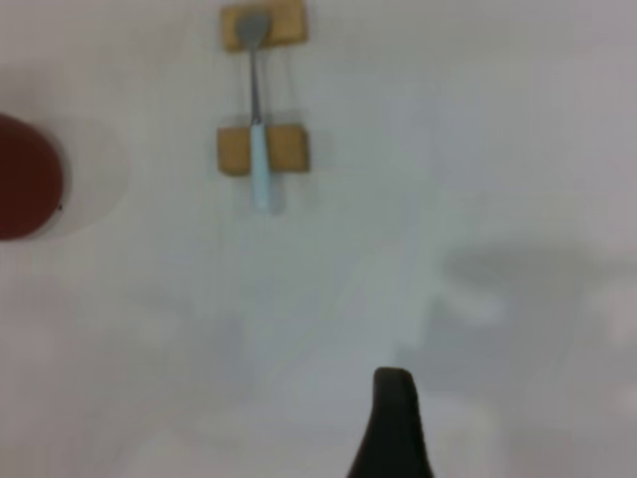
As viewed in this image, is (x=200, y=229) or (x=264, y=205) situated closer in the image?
(x=264, y=205)

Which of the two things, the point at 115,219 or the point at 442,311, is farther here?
the point at 115,219

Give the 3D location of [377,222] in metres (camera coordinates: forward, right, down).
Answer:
(0.437, 0.047, -0.016)

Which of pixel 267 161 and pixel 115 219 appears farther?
pixel 115 219

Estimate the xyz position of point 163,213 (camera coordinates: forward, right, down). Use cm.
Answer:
(46.7, -11.5, -2.4)

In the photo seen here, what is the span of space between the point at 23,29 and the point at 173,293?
26.0 cm

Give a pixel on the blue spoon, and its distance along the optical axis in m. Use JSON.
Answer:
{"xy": [257, 139], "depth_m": 0.417}

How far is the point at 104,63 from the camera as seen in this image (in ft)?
1.61

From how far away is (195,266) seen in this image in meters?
0.46

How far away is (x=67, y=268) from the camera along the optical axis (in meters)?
0.48

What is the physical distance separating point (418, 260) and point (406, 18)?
0.18m

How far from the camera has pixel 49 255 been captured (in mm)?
480

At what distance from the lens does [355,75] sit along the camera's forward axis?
17.92 inches

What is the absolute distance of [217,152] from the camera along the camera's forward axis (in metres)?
0.43

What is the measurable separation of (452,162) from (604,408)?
0.629 ft

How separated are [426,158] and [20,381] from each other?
35.3 cm

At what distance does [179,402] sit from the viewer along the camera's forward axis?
0.45 meters

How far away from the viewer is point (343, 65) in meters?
0.46
